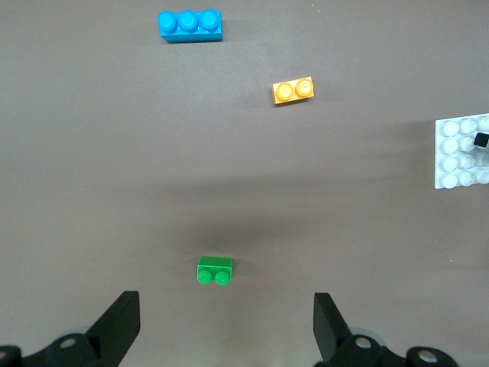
Prompt: Could you estimate how far the block located at (189, 26) is from the camera? No need to be exact.
Response: 44 cm.

Prompt: left/right + up/down from the tool axis to the block located at (189, 26)
No need to be exact.
Response: Left by 8 cm, up by 28 cm.

